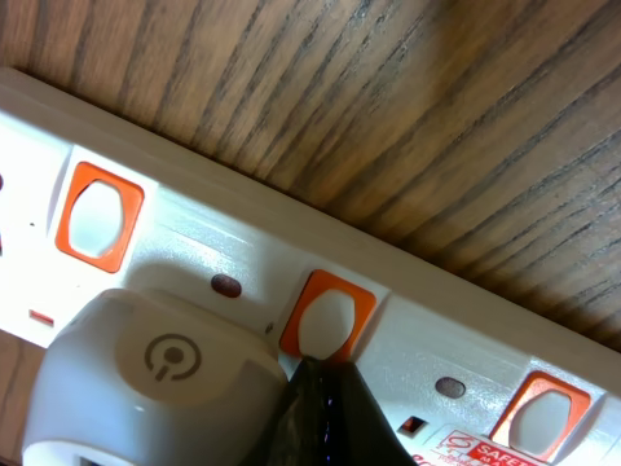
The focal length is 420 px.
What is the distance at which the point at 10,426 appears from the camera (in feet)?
0.714

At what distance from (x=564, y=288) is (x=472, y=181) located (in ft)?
0.124

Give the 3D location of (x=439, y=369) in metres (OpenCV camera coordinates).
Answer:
(0.029, 0.031, 0.093)

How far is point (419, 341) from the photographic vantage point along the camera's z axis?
9.2 cm

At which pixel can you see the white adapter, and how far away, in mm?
(148, 381), 71 mm

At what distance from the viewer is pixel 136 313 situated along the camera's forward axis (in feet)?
0.265

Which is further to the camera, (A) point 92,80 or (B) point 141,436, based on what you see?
(A) point 92,80

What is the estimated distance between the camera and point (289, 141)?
98mm

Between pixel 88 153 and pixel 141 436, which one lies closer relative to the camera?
pixel 141 436

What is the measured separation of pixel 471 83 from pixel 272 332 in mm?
68

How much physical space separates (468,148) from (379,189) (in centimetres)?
2.2

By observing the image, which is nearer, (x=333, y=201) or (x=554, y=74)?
(x=554, y=74)

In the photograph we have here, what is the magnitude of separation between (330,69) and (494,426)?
90mm

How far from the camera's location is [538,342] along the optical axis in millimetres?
95

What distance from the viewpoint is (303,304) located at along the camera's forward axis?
9.3cm

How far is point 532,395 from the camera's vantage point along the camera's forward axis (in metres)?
0.093

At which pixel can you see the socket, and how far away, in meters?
(217, 240), 0.091 meters

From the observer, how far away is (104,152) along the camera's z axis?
0.298 ft

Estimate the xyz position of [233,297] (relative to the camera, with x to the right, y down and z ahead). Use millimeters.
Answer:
(-17, 14, 94)
